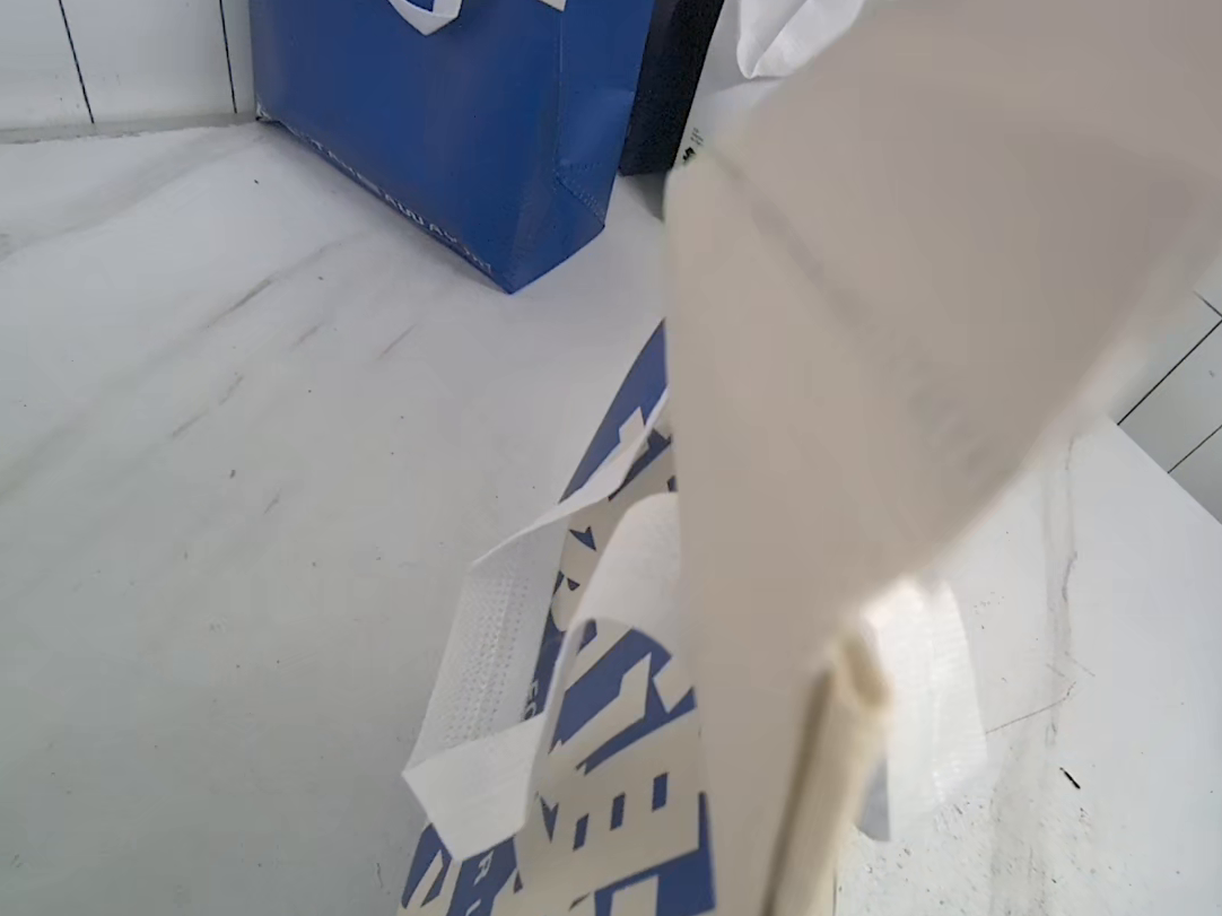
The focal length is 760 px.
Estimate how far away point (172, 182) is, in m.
0.401
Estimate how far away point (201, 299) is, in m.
0.367
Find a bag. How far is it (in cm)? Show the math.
Position in the image: (464, 102)
Endpoints: (255, 73), (637, 73)
Size in the image = 637 − 255 = 382 px
True size ≈ 21.3 cm
Distance from the camera = focal length × true size ÷ size in the image = 760 × 21.3 ÷ 382 = 42.4 cm
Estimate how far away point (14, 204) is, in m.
0.355
